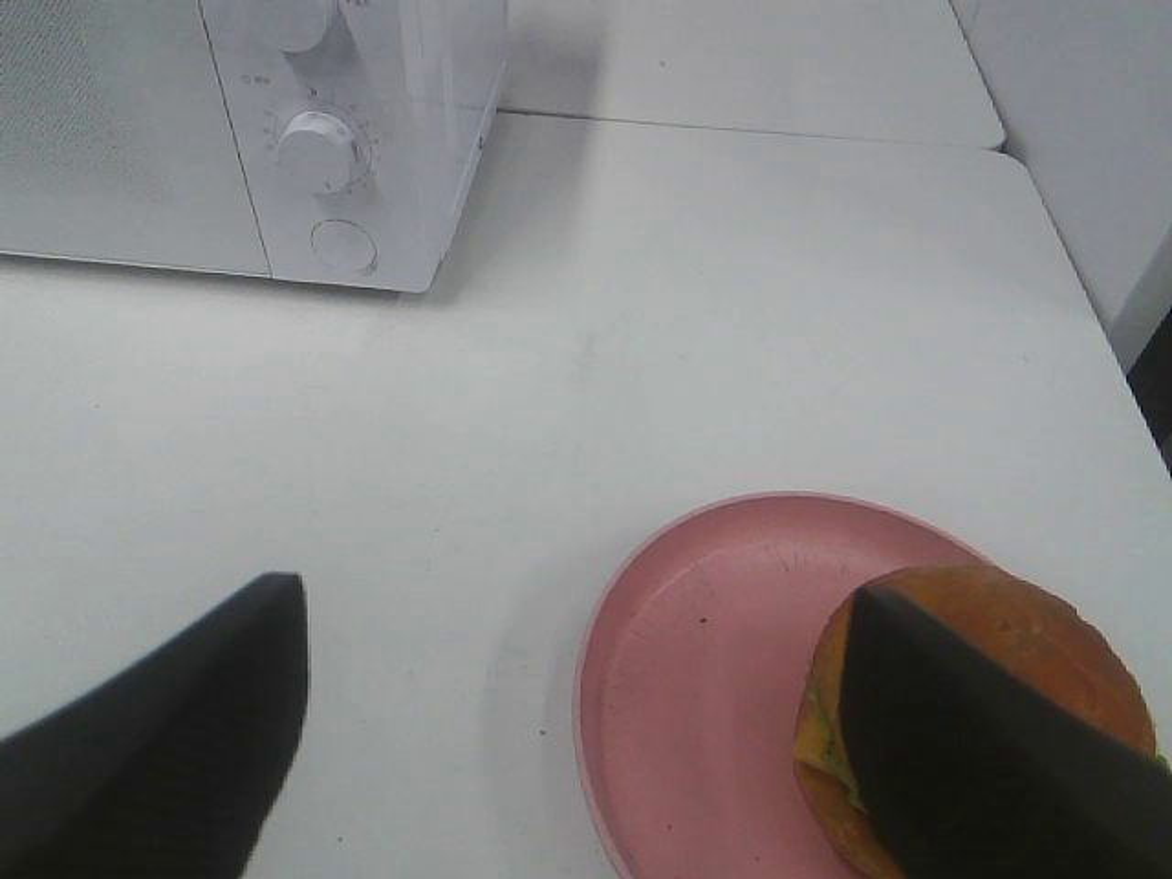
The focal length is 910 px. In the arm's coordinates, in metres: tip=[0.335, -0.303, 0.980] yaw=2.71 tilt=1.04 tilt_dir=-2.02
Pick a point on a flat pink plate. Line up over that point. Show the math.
Flat pink plate: at (716, 661)
Spot straight below the gripper: below the picture
Error right in the picture ~ 0.067 m
Error up in the picture ~ 0.105 m
Picture right, in the arm's axes = (cos(yaw), sin(yaw)) = (cos(2.71), sin(2.71)) = (-0.908, 0.418)
Picture up, in the arm's axes = (-sin(yaw), cos(yaw)) = (-0.418, -0.908)
Move = error right * picture right + error up * picture up = 0.067 * (-0.908, 0.418) + 0.105 * (-0.418, -0.908) = (-0.105, -0.067) m
Goal = tip + move = (0.335, -0.303) + (-0.105, -0.067) = (0.230, -0.370) m
Length of the move = sqrt((-0.105)**2 + (-0.067)**2) = 0.125 m
Lined up already (within 0.02 m)? 0.125 >= 0.02, so no
